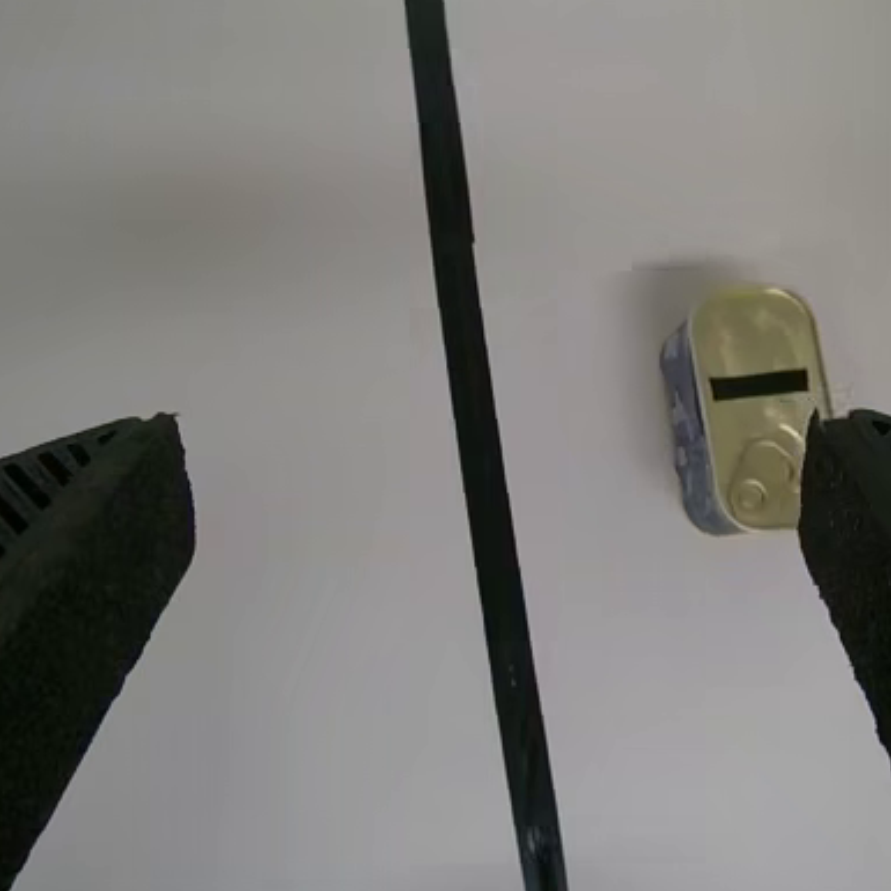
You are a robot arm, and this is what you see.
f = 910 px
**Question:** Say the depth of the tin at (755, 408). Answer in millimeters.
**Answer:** roughly 368 mm

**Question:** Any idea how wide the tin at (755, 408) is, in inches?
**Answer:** roughly 2.6 in

